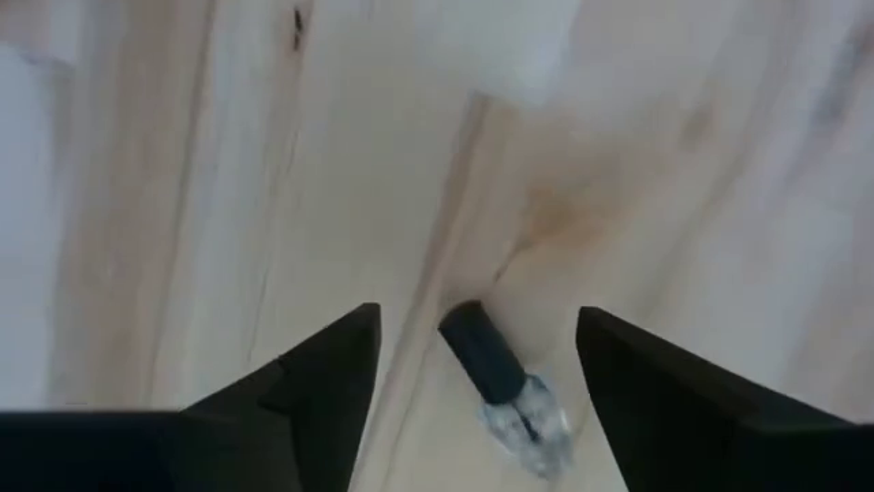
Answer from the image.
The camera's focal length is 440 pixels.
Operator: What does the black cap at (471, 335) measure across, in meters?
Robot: Approximately 0.016 meters
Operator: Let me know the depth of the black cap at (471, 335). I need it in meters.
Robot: Approximately 0.139 meters
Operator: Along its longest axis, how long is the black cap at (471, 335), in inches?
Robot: Approximately 1.4 inches
